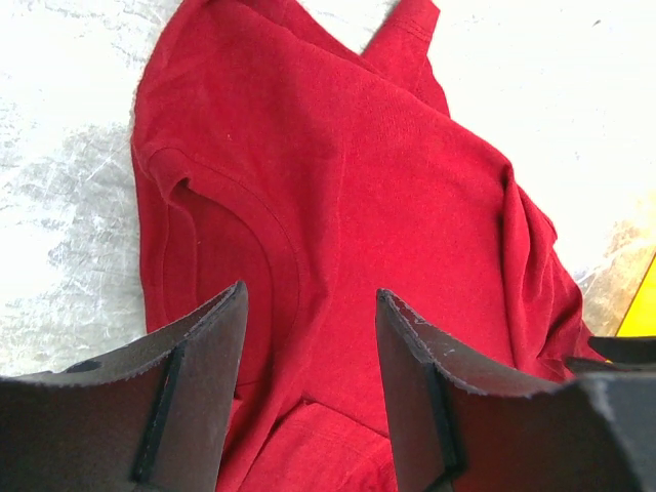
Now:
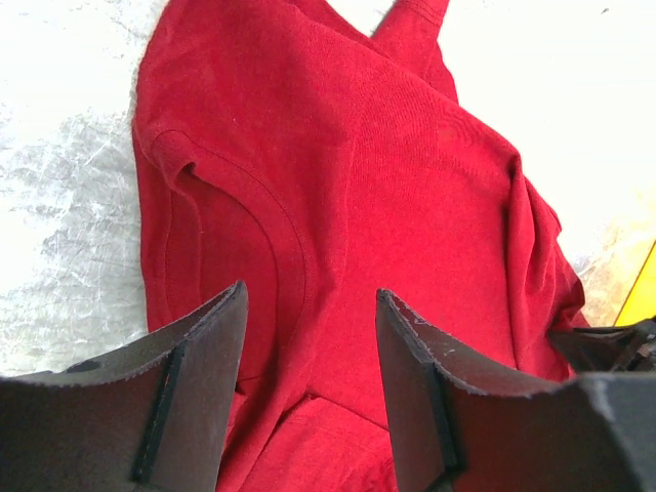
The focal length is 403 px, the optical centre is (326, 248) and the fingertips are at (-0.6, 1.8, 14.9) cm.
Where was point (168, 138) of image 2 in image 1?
[163, 155]
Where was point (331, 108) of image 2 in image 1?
[322, 123]
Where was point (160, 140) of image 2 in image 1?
[156, 157]
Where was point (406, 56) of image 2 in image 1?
[396, 72]
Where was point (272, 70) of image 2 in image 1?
[264, 89]
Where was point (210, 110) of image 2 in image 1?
[205, 127]
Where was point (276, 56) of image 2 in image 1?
[268, 76]
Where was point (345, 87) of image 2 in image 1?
[336, 103]
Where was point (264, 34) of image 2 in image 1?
[257, 55]
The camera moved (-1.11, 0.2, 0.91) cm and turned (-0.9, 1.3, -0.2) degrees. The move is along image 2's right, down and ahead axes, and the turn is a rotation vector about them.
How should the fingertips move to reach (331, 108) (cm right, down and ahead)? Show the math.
In image 1: (322, 123)
Lens distortion: small
Corrected for the turn = (322, 123) rotated by (0.9, -1.3, 0.2) degrees = (313, 116)
Disparity in x = 313 − 331 = -18 px
Pixels from centre = 313 − 326 = -13 px
Depth = (focal length × move right − pixels from centre × move ahead) / disparity = (403 × (-1.11) − (-13) × 0.91) / (-18) = (-447.33 − (-11.83)) / (-18) = -435.5 / (-18) = 24.2 cm
Right of the camera = (x − centre x) × depth / focal length = (331 − 326) × 24.2 / 403 = 0.3 cm
Down from the camera = (y − centre y) × depth / focal length = (108 − 248) × 24.2 / 403 = -8.4 cm
From the fingertips = (right, down, depth) − fingertips = (0.3, -8.4, 24.2) − (-0.6, 1.8, 14.9) = (0.9, -10.2, 9.3) cm
Is that point where the fingertips would close? no
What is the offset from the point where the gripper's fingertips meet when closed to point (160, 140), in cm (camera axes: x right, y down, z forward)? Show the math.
In image 1: (156, 157)
Lens distortion: small
Corrected for the turn = (156, 157) rotated by (0.9, -1.3, 0.2) degrees = (145, 149)
Disparity in x = 145 − 160 = -15 px
Pixels from centre = 145 − 326 = -181 px
Depth = (focal length × move right − pixels from centre × move ahead) / disparity = (403 × (-1.11) − (-181) × 0.91) / (-15) = (-447.33 − (-164.71)) / (-15) = -282.62 / (-15) = 18.8 cm
Right of the camera = (x − centre x) × depth / focal length = (160 − 326) × 18.8 / 403 = -7.7 cm
Down from the camera = (y − centre y) × depth / focal length = (140 − 248) × 18.8 / 403 = -5.0 cm
From the fingertips = (right, down, depth) − fingertips = (-7.7, -5.0, 18.8) − (-0.6, 1.8, 14.9) = (-7.1, -6.8, 3.9) cm
Is that point where the fingertips would close? no
